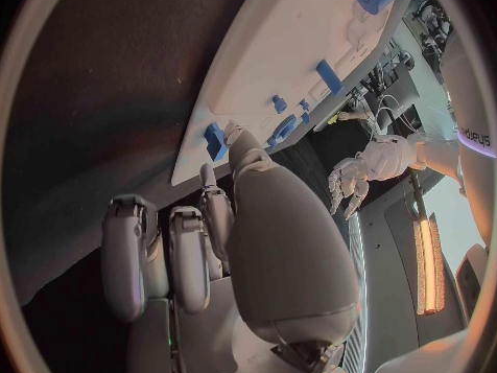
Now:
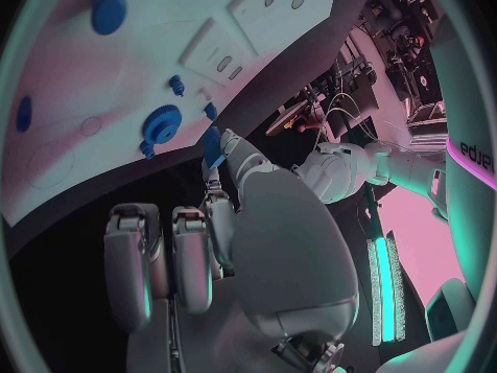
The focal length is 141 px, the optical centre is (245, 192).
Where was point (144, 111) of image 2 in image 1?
[283, 117]
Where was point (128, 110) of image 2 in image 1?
[280, 116]
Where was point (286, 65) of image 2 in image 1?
[347, 80]
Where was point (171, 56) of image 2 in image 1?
[308, 90]
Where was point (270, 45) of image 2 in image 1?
[344, 75]
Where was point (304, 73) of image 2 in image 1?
[355, 80]
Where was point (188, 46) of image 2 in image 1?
[316, 85]
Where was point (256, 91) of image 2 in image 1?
[327, 100]
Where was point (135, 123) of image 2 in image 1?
[276, 124]
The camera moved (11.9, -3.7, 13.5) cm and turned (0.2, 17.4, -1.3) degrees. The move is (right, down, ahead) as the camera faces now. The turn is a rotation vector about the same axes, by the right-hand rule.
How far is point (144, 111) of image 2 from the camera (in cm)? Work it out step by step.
Match in image 1: (283, 117)
Lens distortion: too large to triangulate
Depth ≈ 13.4 cm
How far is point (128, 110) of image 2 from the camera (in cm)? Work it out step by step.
Match in image 1: (280, 116)
Lens distortion: too large to triangulate
Depth ≈ 11.3 cm
